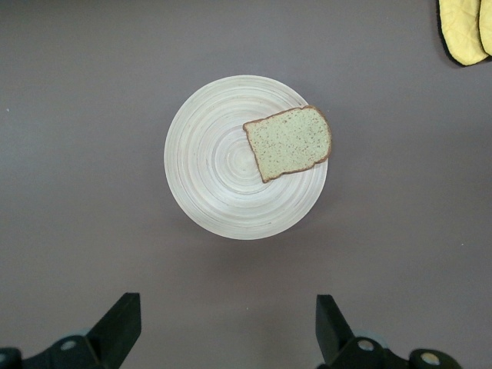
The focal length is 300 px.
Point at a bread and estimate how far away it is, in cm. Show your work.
Position in the image: (290, 140)
Opposite edges: (254, 153), (329, 129)
Apparent size = √((329 - 254)² + (153 - 129)²) = 79 px
Physical size ≈ 13.8 cm
Depth = focal length × physical size / apparent size = 300 × 13.8 / 79 = 52.4 cm
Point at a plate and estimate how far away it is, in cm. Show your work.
Position in the image: (217, 187)
Opposite edges: (217, 81), (269, 235)
Apparent size = √((269 - 217)² + (235 - 81)²) = 163 px
Physical size ≈ 30.0 cm
Depth = focal length × physical size / apparent size = 300 × 30.0 / 163 = 55.2 cm
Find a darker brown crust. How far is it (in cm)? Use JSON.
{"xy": [308, 107], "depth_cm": 50.7}
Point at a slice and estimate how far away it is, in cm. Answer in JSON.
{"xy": [458, 14], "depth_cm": 50.8}
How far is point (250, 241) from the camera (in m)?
0.60
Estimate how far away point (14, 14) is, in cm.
53.9
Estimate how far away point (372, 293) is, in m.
0.61
